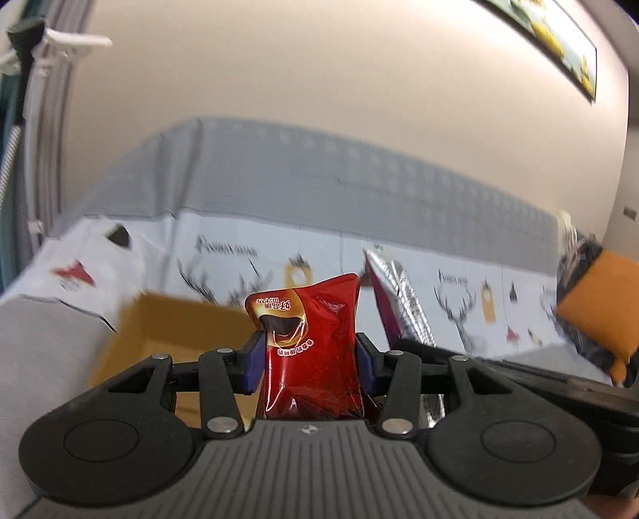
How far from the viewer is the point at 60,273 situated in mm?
329

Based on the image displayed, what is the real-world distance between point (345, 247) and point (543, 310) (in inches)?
35.03

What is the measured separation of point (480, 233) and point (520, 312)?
12.89 inches

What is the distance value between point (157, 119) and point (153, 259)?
19.17 inches

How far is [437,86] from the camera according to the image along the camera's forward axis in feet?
2.587

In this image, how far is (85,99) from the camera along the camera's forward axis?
0.631m

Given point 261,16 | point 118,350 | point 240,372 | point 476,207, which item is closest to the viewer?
point 240,372

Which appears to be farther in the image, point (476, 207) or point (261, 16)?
point (476, 207)

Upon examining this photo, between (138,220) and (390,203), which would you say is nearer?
(138,220)

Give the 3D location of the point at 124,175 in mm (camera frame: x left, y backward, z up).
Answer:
(444, -574, 221)

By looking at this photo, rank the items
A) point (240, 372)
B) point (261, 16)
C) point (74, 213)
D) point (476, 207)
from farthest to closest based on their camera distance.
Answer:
1. point (476, 207)
2. point (261, 16)
3. point (74, 213)
4. point (240, 372)

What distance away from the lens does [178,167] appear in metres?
0.597

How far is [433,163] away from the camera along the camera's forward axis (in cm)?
79.7

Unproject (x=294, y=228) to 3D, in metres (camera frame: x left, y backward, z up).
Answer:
(0.041, -0.649, 0.088)

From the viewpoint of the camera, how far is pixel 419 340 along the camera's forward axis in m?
0.174

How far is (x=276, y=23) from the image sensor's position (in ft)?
2.141

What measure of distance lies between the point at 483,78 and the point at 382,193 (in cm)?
66.5

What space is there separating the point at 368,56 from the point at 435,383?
947 millimetres

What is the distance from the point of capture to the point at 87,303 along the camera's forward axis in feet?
1.083

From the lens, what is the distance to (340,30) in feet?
2.253

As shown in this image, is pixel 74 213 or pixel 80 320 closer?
pixel 80 320

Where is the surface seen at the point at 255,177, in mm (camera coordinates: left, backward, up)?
(132, -641, 205)

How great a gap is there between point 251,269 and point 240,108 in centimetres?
49.2
